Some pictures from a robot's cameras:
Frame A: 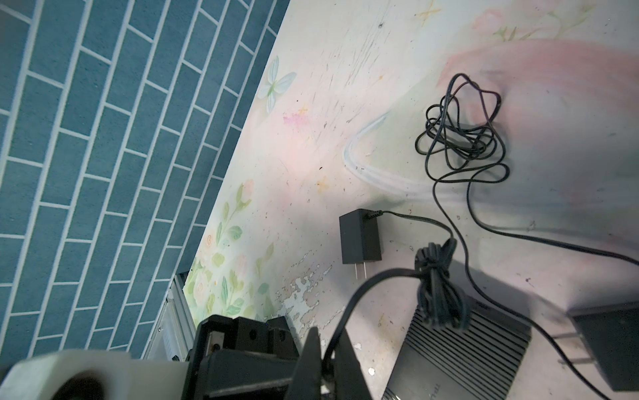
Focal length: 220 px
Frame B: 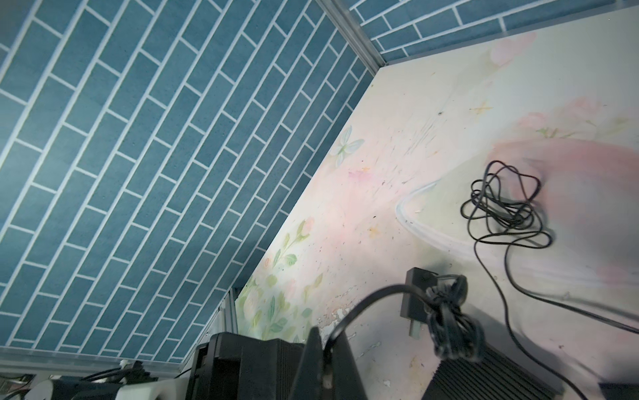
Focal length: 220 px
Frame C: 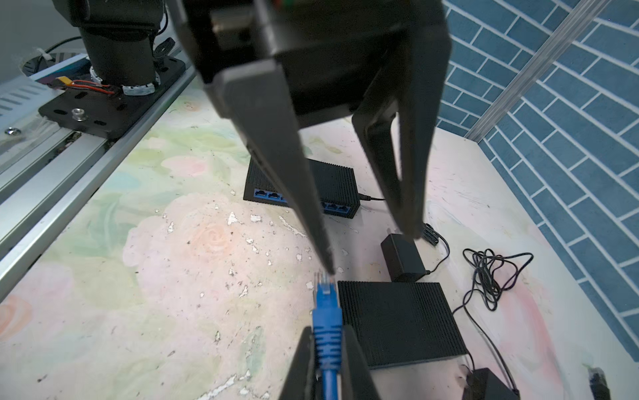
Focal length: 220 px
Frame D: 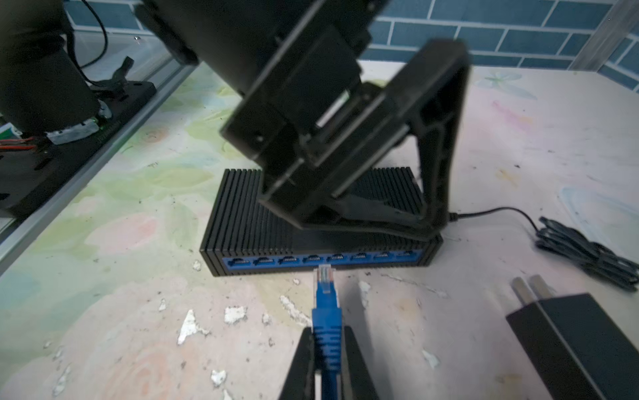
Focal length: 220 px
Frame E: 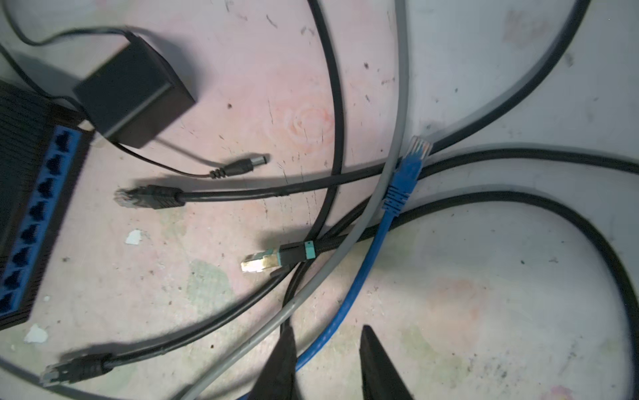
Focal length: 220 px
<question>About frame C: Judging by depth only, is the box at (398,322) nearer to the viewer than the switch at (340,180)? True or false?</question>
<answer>true</answer>
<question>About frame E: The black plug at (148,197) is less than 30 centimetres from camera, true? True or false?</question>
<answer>true</answer>
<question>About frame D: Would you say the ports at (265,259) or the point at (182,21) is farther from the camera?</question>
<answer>Farther: the ports at (265,259)</answer>
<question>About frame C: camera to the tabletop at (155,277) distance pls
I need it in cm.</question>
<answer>18.8 centimetres.</answer>
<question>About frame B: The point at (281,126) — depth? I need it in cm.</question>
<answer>The camera is 58.6 centimetres from the point at (281,126).</answer>
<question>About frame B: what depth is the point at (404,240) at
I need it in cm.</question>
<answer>It's 31.2 centimetres away.</answer>
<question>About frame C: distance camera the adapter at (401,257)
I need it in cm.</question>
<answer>Somewhere near 25.8 centimetres.</answer>
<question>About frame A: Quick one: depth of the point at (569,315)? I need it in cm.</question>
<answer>14.6 centimetres from the camera.</answer>
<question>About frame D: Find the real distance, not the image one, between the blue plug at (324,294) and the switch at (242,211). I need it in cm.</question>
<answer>About 7.5 centimetres, straight-line.</answer>
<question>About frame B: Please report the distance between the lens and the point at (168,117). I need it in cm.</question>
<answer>It's 47.9 centimetres away.</answer>
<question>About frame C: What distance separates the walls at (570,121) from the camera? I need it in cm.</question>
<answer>About 49.1 centimetres from the camera.</answer>
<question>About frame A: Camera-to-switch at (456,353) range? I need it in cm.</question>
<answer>The depth is 16.0 centimetres.</answer>
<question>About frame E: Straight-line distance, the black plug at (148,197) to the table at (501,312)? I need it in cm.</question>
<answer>Roughly 24.0 centimetres in a straight line.</answer>
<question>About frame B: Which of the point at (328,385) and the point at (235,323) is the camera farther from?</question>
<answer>My answer is the point at (235,323).</answer>
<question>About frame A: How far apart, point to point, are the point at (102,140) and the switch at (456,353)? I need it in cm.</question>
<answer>~59.0 centimetres</answer>
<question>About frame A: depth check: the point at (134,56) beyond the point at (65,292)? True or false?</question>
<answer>false</answer>
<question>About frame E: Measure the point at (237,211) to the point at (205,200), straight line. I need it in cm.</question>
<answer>Straight line: 2.1 centimetres.</answer>
